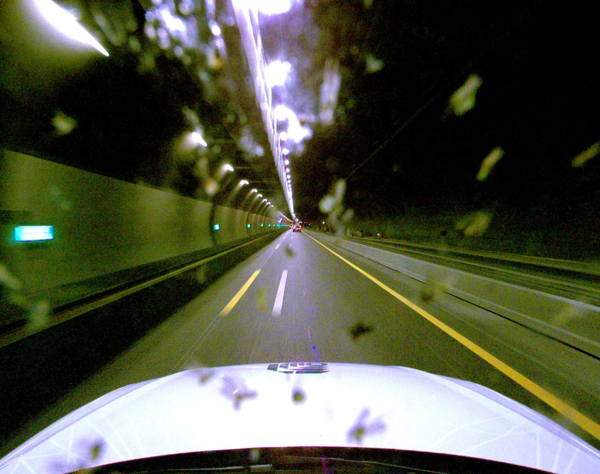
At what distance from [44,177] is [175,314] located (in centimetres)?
521

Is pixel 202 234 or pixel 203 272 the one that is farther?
pixel 202 234

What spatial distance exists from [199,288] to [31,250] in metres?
3.81

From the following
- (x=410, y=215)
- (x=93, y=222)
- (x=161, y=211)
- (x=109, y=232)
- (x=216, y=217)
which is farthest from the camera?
(x=410, y=215)

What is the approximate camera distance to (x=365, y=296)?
7686mm

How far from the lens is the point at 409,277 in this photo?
10.5 metres

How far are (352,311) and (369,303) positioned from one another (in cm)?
78

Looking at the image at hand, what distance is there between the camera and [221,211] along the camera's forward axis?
1153 inches

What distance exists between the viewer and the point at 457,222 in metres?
24.7

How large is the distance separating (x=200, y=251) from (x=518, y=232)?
16.4 m

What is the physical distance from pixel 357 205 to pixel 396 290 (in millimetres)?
49248

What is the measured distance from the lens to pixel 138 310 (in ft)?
22.3

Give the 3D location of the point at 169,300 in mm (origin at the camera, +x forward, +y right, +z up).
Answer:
(7583, -2699, -1292)

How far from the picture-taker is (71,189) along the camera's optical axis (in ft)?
31.7

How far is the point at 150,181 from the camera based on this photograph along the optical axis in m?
14.4

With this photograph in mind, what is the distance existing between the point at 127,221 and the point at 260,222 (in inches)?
1966

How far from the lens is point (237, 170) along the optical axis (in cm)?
2620

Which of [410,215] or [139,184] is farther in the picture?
[410,215]

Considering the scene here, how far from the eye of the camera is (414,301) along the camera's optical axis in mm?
7166

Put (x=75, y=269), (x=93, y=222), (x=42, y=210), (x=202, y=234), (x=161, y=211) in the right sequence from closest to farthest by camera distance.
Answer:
(x=42, y=210) < (x=75, y=269) < (x=93, y=222) < (x=161, y=211) < (x=202, y=234)

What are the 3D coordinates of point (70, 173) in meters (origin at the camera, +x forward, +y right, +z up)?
(9.43, -6.01, 1.64)

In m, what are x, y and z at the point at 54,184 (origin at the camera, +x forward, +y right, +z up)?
(8.88, -6.07, 1.28)

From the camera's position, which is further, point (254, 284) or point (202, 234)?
point (202, 234)
